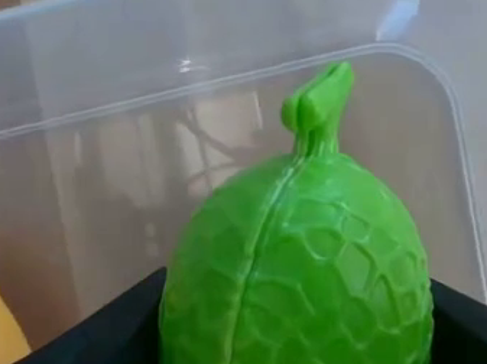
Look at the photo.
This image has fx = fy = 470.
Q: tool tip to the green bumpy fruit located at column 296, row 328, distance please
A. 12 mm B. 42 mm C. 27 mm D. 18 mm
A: B. 42 mm
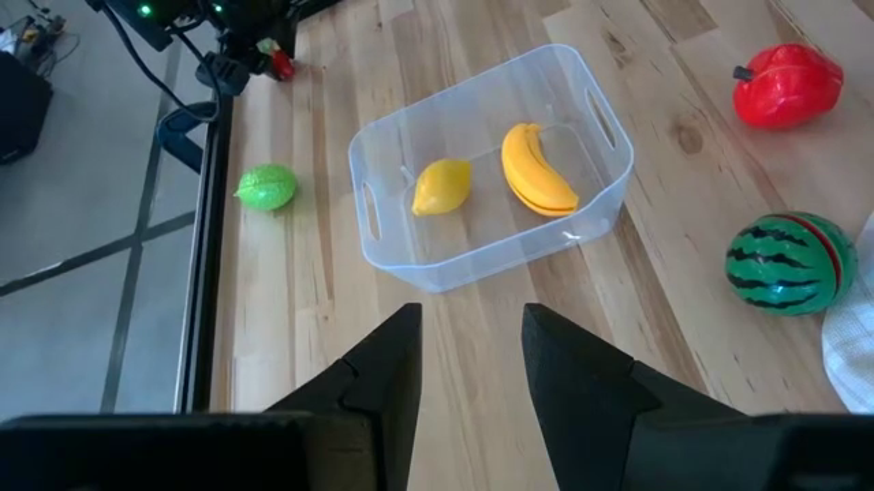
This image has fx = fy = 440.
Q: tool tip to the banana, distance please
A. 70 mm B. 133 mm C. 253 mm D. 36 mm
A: C. 253 mm
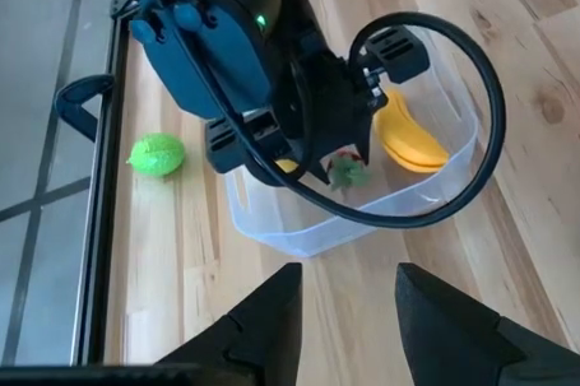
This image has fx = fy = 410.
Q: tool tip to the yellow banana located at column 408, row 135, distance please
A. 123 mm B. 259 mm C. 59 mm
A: B. 259 mm
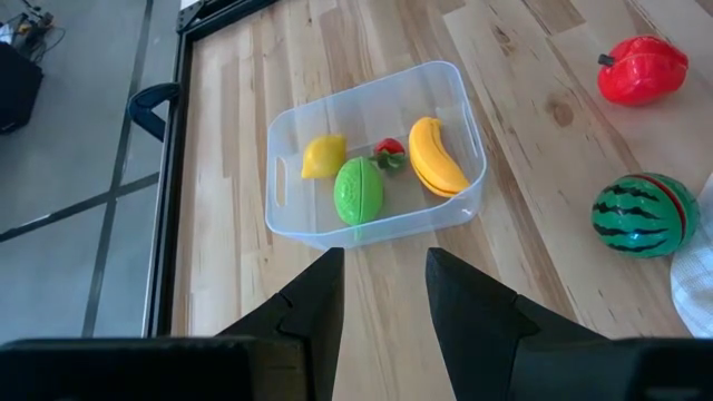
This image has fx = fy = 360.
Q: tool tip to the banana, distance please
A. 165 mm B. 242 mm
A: B. 242 mm
